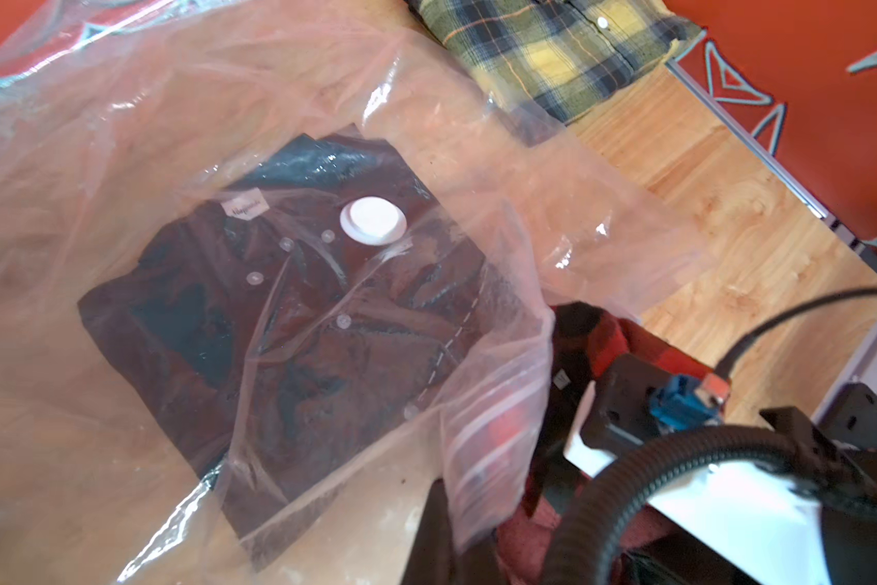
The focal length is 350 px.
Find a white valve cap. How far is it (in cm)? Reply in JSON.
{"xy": [372, 218], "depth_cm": 32.5}
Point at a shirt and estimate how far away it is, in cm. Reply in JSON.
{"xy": [558, 53], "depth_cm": 38.4}
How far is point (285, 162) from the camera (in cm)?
33.2
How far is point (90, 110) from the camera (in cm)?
32.5
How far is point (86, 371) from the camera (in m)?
0.277
